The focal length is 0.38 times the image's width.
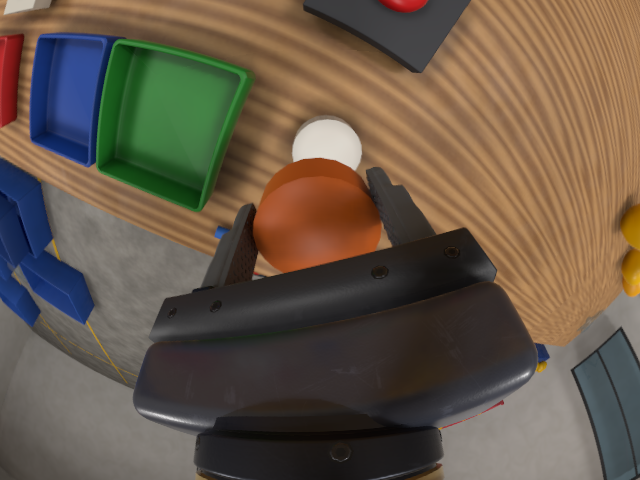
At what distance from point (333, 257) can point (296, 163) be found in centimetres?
5.8

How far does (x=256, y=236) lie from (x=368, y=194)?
6.6 cm

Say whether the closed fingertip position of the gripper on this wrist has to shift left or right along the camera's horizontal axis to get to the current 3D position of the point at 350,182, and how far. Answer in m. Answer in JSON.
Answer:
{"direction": "right", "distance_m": 0.021}

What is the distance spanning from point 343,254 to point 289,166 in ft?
0.194

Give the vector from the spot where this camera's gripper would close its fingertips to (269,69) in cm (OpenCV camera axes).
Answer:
(-4.8, -15.3, 5.4)

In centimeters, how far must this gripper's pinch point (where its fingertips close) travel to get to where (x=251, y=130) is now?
15.6

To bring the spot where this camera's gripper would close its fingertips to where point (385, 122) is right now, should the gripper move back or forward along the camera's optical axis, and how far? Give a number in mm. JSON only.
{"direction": "forward", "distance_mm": 96}

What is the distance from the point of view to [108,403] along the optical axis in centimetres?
357.6

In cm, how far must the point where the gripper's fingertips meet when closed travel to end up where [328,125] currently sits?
11.1

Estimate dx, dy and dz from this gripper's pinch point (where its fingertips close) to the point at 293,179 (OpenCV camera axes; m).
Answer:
(-0.008, -0.003, -0.037)

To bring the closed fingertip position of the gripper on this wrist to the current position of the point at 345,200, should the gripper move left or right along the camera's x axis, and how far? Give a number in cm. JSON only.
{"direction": "right", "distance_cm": 1.8}

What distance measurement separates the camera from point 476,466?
2.489 metres

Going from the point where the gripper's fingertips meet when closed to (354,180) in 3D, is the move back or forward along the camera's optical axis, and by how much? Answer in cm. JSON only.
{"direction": "back", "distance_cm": 2.9}

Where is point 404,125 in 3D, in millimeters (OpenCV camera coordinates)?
(99, -134, 252)

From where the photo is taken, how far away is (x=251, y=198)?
1.003 feet

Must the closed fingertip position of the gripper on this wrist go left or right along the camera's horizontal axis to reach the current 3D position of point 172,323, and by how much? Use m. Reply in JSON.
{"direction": "left", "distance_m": 0.045}

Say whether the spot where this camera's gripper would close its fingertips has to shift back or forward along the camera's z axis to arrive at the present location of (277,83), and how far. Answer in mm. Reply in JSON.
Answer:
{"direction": "forward", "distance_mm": 65}

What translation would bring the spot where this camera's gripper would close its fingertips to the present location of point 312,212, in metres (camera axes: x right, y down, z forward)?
(0.002, 0.013, -0.035)

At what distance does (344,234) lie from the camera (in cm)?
12.7

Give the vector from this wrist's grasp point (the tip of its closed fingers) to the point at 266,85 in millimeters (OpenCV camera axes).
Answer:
(-52, -138, 65)
